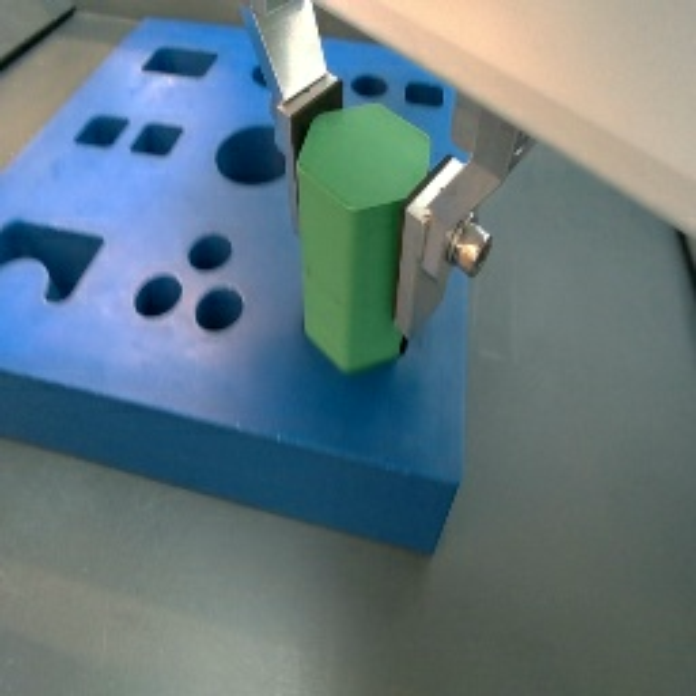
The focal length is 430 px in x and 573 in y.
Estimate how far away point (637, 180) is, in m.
0.064
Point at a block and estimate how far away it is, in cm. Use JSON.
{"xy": [360, 167], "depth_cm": 11.9}
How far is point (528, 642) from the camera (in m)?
0.160
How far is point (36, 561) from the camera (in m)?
0.171
